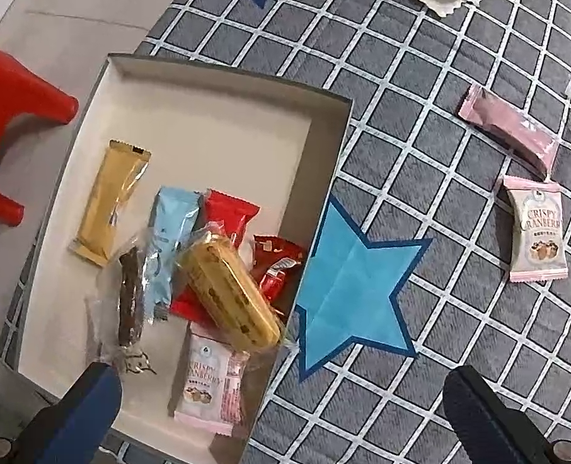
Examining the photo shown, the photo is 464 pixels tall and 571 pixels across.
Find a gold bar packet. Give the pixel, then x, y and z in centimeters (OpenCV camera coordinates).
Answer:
(113, 202), at (-13.7, -2.5, 28.9)

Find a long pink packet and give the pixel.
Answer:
(510, 130)

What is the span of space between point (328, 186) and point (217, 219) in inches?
3.22

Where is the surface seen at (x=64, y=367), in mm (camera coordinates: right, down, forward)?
(-198, 119, 293)

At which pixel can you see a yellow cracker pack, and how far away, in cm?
(229, 290), 24.3 cm

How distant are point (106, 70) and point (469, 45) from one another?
0.320 m

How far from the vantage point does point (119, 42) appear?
0.956 meters

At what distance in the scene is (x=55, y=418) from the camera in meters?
0.076

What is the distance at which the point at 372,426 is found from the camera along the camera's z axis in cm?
27.1

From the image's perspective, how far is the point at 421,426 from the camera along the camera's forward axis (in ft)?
0.874

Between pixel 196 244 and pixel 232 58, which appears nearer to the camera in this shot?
pixel 196 244

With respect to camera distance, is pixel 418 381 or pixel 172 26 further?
pixel 172 26

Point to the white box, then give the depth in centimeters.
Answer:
(213, 101), 30.6 centimeters

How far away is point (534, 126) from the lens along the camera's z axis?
0.890ft

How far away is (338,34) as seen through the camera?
1.005 feet

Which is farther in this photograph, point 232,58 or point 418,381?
point 232,58

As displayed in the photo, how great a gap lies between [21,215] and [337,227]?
3.324 feet

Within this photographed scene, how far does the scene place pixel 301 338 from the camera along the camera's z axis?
11.15 inches

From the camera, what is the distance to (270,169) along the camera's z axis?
296mm

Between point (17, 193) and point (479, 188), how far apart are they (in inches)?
45.22

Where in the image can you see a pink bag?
(210, 382)

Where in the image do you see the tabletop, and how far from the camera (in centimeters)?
[403, 423], 26.8 centimeters

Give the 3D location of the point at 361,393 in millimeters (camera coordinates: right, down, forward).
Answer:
(59, 122, 276)
